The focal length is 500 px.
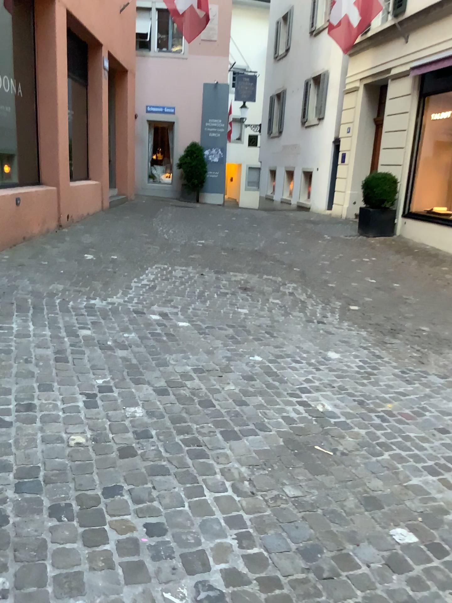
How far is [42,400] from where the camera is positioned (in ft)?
8.05

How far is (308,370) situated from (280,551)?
1831mm

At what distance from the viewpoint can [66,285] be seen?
15.0 ft

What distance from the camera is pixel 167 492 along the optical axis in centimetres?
193

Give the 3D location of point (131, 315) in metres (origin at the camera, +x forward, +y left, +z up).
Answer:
(4.00, 0.74, -0.17)

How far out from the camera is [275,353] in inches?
145

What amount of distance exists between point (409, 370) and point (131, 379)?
6.91ft

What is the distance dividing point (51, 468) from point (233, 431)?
2.92 ft

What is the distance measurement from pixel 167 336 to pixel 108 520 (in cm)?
199

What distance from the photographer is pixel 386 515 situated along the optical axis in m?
2.00

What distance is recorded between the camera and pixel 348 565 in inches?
67.1

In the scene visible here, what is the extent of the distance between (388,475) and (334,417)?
0.55 meters

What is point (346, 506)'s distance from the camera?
2.02 meters

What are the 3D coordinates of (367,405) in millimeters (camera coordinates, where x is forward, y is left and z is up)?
(3033, -860, -666)

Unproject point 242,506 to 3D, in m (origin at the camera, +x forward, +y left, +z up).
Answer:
(1.92, -0.07, -0.81)

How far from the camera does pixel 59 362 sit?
115 inches

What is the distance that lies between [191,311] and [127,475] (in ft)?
8.08

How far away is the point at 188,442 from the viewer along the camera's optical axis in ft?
7.56

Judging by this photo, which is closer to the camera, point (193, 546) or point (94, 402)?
point (193, 546)
